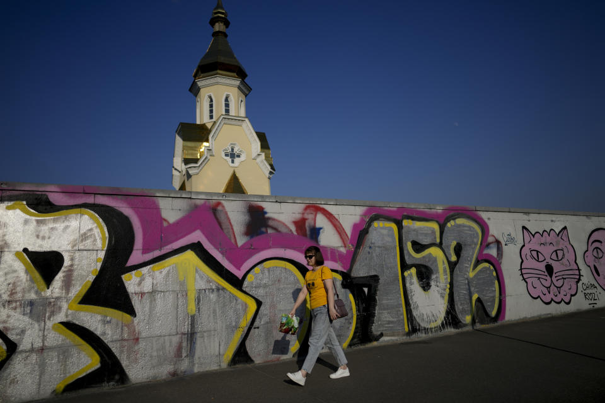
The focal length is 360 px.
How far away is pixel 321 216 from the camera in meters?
6.66

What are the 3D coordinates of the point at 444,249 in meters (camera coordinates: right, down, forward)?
(3.05, 1.02, 7.80)

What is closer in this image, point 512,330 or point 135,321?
point 135,321

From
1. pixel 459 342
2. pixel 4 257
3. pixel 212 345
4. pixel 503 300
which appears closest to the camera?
pixel 4 257

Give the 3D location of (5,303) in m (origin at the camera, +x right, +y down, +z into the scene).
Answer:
(-3.59, 1.24, 4.39)

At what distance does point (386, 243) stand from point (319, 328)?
9.74 ft

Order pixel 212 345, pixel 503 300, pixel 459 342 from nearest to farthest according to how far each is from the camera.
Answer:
1. pixel 212 345
2. pixel 459 342
3. pixel 503 300

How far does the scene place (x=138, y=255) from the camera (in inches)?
202

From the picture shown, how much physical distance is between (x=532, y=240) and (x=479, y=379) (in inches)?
233

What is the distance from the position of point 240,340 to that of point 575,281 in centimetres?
913

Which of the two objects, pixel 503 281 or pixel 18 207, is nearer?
pixel 18 207

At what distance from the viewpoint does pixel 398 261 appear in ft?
23.5

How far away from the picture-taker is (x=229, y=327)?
553 cm

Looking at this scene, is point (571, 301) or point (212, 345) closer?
point (212, 345)

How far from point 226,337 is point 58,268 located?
246 centimetres

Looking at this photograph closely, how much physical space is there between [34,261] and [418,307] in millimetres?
6380

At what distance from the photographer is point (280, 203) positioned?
20.8 ft

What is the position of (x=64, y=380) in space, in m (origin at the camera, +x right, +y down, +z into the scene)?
(-2.95, 2.22, 4.50)

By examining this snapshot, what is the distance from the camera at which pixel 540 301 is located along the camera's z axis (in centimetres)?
890

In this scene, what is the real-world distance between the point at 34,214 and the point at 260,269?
125 inches

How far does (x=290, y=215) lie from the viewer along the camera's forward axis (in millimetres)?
6371

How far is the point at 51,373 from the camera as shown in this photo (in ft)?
14.6

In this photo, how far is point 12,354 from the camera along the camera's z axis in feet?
14.2
